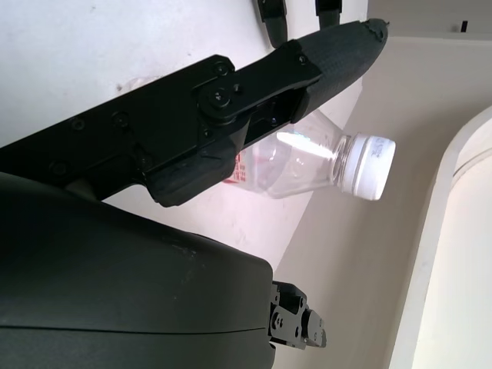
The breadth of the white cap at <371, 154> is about 2 cm.
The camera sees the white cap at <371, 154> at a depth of 14 cm.
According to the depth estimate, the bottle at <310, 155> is 15 cm from the camera.
